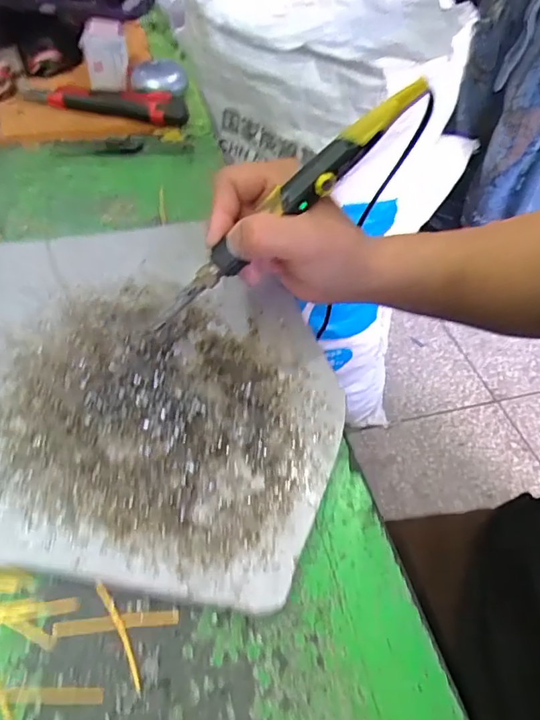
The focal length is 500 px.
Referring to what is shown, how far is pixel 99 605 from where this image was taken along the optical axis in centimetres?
22.3

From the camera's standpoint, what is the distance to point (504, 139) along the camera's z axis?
1.17 m

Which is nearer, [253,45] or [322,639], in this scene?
[322,639]

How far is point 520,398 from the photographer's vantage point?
123.8 centimetres

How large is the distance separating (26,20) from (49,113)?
0.16 metres

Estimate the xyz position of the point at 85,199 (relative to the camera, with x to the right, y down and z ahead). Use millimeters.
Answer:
(-155, -135, 419)

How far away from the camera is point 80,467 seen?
0.25 meters

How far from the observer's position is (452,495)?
41.00 inches

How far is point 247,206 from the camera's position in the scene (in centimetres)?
29.1

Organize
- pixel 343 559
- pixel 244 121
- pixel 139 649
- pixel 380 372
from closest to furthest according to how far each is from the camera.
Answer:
pixel 139 649 < pixel 343 559 < pixel 244 121 < pixel 380 372

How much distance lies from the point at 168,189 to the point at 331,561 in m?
0.34

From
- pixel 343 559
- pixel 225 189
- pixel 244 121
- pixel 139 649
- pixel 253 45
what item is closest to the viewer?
pixel 139 649

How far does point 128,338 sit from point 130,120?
0.970 feet

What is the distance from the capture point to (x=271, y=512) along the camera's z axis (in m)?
0.25

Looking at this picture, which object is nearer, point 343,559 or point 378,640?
point 378,640

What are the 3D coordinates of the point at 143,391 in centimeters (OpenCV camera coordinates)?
(-7.2, 1.8, 28.5)

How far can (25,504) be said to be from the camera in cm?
23.8

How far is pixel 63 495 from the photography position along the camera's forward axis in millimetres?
243

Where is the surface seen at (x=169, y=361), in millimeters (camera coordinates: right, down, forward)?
(-60, 1, 299)

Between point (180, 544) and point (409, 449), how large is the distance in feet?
3.12

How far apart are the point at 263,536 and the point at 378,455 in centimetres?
89.5

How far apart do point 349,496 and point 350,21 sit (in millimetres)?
755

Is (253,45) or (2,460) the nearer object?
(2,460)
